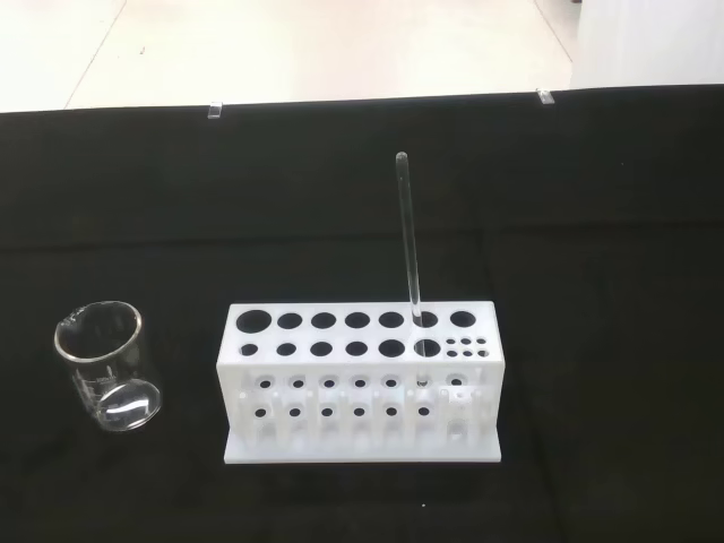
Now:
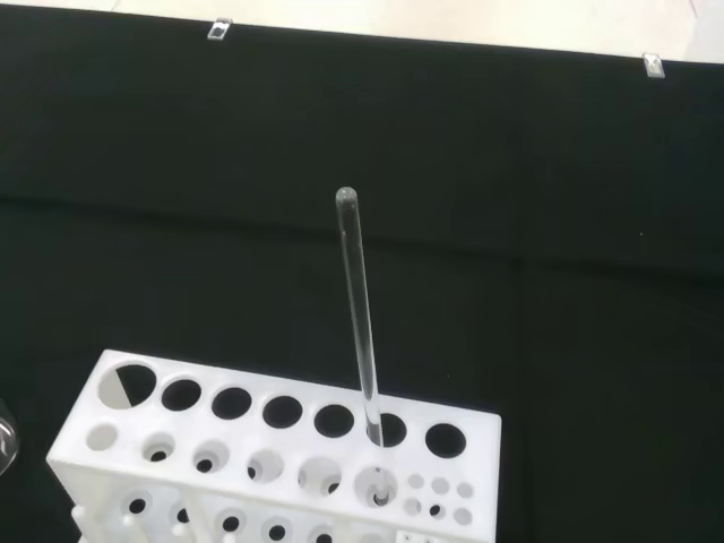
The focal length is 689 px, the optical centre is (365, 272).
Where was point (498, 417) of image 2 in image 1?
[491, 302]
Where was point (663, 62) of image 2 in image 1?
[552, 93]
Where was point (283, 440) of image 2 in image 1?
[363, 334]
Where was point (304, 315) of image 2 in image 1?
[339, 287]
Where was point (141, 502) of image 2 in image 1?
[262, 412]
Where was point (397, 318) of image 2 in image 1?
[404, 280]
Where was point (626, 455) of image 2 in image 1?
[574, 335]
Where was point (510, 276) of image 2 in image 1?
[475, 243]
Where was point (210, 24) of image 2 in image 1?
[208, 107]
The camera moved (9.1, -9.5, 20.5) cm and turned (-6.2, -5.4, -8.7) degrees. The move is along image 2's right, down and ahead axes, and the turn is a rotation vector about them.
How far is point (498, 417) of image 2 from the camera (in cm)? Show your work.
Same point in image 1: (491, 302)
Lens distortion: small
Corrected for the turn = (491, 302) rotated by (6.2, 5.4, 8.7) degrees = (559, 252)
Disparity in y = 252 − 417 = -165 px
Pixels from centre = 252 − 272 = -20 px
Depth = (focal length × move down − pixels from centre × move ahead) / disparity = (689 × (-9.5) − (-20) × 20.5) / (-165) = (-6545.5 − (-410)) / (-165) = -6135.5 / (-165) = 37.2 cm
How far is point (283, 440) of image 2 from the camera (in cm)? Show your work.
Same point in image 1: (363, 334)
Lens distortion: small
Corrected for the turn = (363, 334) rotated by (6.2, 5.4, 8.7) degrees = (424, 264)
Disparity in y = 264 − 440 = -176 px
Pixels from centre = 264 − 272 = -8 px
Depth = (focal length × move down − pixels from centre × move ahead) / disparity = (689 × (-9.5) − (-8) × 20.5) / (-176) = (-6545.5 − (-164)) / (-176) = -6381.5 / (-176) = 36.3 cm
